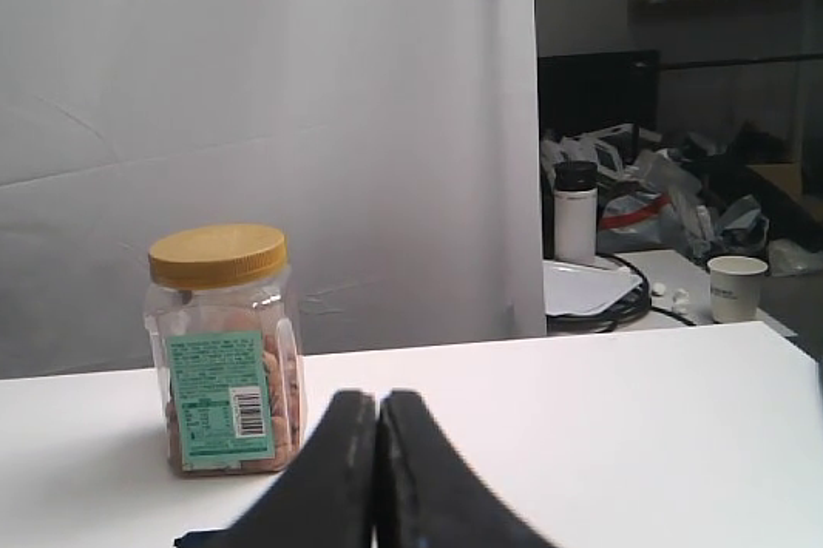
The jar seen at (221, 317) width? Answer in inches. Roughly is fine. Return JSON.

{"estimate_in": 4}

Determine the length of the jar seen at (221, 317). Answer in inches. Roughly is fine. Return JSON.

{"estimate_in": 7}

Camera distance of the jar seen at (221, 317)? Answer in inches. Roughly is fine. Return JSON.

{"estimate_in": 20}

